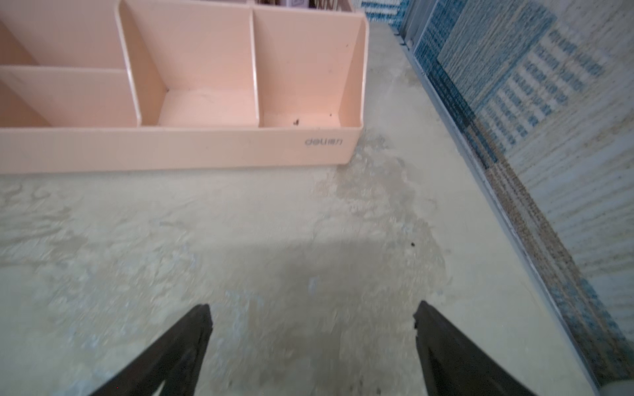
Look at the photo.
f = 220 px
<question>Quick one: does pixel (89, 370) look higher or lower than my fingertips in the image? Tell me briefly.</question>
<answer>Pixel (89, 370) is lower in the image.</answer>
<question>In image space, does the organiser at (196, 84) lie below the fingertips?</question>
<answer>No.</answer>
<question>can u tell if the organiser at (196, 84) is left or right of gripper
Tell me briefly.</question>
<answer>I'd say left.</answer>
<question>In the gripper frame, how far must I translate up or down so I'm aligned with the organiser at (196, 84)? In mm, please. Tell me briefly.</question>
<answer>Target offset 83 mm up.</answer>
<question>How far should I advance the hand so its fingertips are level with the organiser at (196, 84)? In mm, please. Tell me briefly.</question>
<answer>Still 149 mm.</answer>
